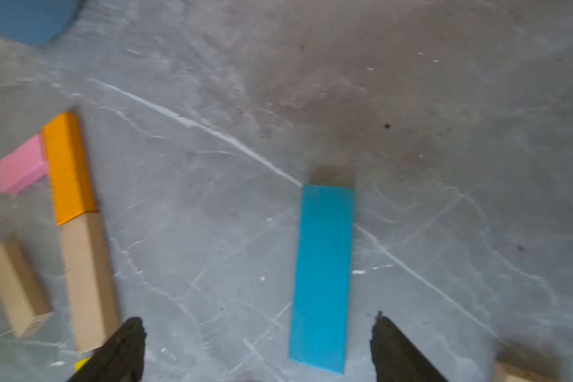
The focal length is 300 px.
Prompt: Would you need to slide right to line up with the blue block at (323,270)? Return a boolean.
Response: true

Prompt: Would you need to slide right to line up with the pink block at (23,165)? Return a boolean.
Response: false

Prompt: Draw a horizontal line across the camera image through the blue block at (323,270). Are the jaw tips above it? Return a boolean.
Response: false

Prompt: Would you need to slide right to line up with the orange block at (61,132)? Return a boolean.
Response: false

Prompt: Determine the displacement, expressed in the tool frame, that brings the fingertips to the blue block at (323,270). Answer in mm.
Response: 38 mm right, 33 mm down, 60 mm forward

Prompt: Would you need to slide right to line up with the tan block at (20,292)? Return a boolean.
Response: false

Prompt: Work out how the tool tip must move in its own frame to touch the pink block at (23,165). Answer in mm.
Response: 210 mm left, 33 mm down, 177 mm forward

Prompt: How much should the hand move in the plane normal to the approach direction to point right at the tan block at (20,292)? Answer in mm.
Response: 195 mm left, 111 mm down

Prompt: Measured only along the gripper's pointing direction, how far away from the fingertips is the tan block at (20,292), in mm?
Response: 113 mm

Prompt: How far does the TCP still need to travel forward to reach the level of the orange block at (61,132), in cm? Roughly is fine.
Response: 18 cm

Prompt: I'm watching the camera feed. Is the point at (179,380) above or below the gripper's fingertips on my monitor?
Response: below

